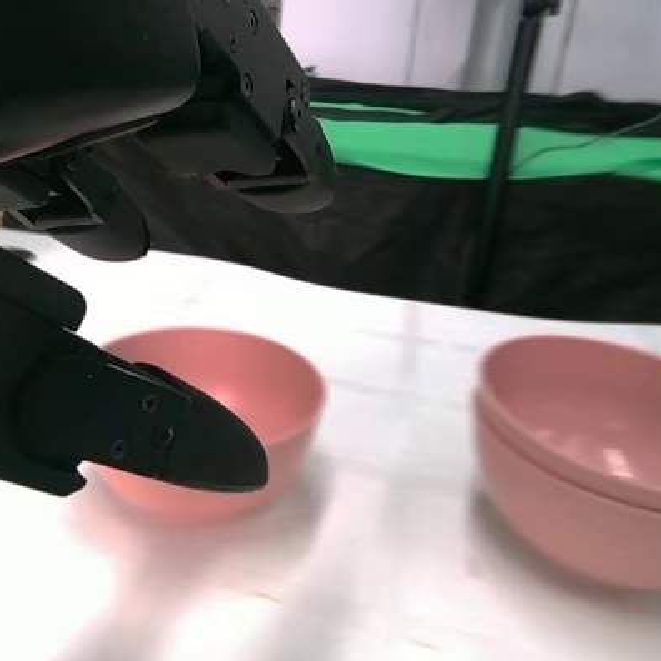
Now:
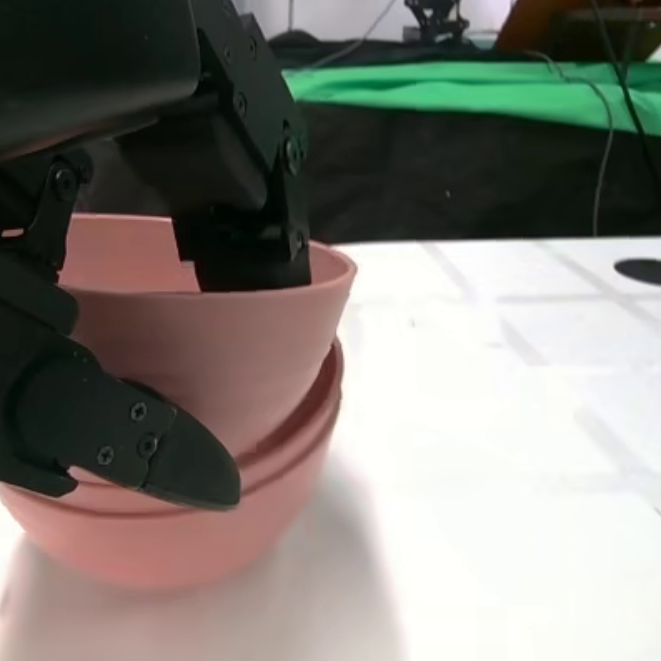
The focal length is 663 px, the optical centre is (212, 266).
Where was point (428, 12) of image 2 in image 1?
out of view
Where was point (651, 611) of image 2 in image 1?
out of view
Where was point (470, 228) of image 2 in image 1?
out of view
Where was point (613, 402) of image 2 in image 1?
out of view
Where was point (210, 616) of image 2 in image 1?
[643, 631]
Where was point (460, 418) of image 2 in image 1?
out of view
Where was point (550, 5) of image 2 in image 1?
out of view
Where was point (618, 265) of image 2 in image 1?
out of view
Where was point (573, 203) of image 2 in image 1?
out of view
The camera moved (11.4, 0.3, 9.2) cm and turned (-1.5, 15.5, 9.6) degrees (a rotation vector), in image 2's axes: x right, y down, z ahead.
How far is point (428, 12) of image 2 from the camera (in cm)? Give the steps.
In image 1: out of view, so can't triangulate
Depth ~ 113.1 cm
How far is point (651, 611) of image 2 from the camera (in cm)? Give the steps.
In image 1: out of view, so can't triangulate
Depth ~ 19.8 cm
